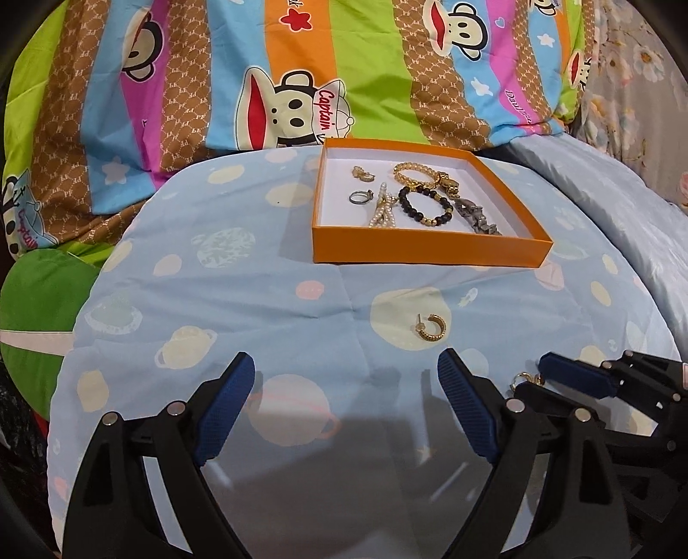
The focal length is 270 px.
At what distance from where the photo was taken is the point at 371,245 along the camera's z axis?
180 millimetres

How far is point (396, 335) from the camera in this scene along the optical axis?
0.505 feet

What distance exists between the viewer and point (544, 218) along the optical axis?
26.1 centimetres

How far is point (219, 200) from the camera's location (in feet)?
0.83

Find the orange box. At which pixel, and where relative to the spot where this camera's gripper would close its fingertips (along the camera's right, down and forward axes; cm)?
(430, 252), offset (6.3, -5.5, 5.4)

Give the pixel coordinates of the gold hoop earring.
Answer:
(430, 328)

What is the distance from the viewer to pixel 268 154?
340 mm

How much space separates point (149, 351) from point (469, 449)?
200 mm

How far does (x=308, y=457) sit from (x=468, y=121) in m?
0.56

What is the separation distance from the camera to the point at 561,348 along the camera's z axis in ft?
0.46

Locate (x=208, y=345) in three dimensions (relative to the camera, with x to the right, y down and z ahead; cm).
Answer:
(-8.3, 4.0, 14.4)

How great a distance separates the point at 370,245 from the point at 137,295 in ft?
0.61

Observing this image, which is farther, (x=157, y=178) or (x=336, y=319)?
(x=157, y=178)

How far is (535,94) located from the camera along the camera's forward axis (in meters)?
0.47

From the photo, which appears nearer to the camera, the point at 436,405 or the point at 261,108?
the point at 436,405

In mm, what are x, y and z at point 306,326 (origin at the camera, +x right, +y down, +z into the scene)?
(-22, 28, 157)

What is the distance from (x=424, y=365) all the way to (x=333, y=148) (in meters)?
0.29

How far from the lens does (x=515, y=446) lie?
0.160 ft

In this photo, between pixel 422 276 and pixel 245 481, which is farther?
pixel 422 276
